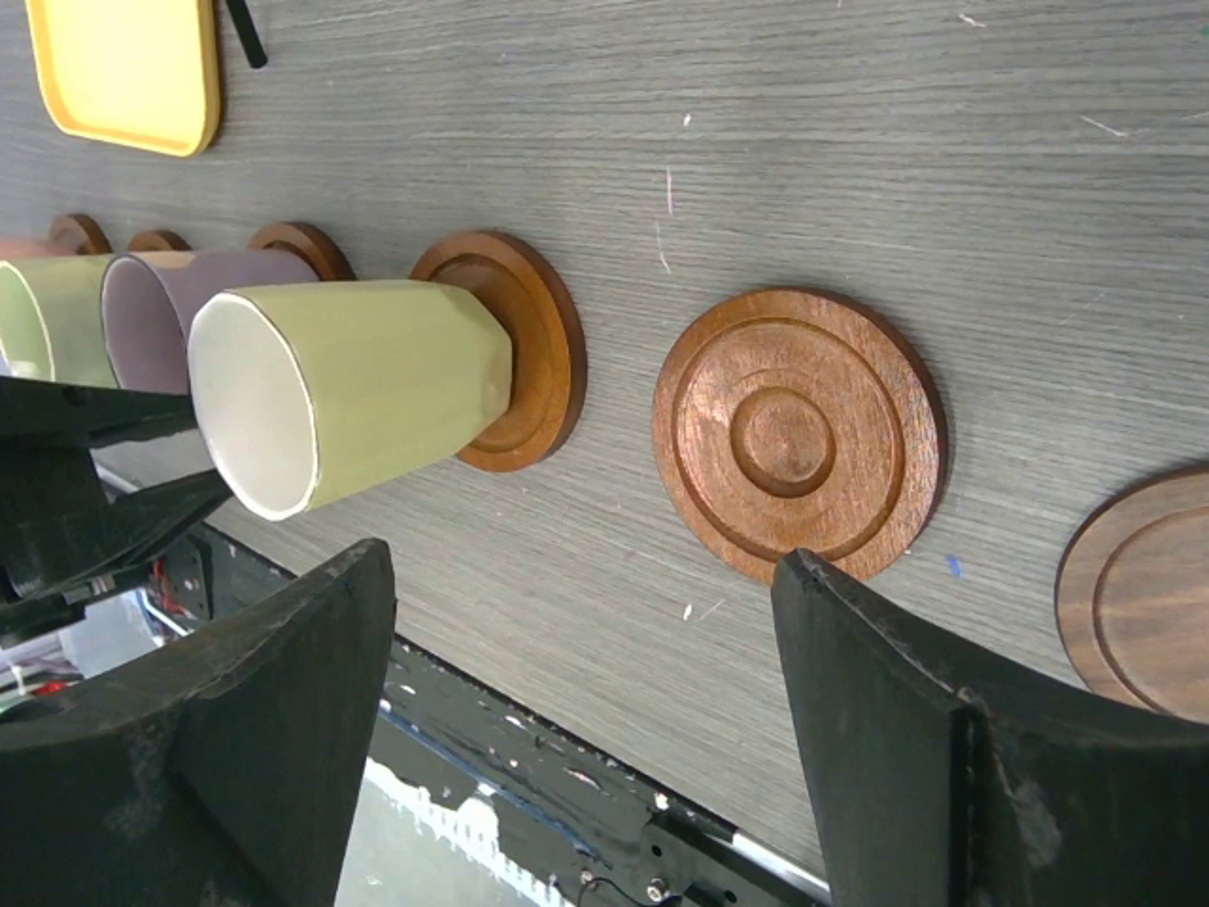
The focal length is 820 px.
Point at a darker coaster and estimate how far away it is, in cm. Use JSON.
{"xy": [482, 263], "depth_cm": 35.6}
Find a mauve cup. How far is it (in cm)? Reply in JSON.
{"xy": [159, 284], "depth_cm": 39.9}
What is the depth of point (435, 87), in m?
0.359
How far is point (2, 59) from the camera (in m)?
0.629
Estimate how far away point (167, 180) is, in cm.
52.2
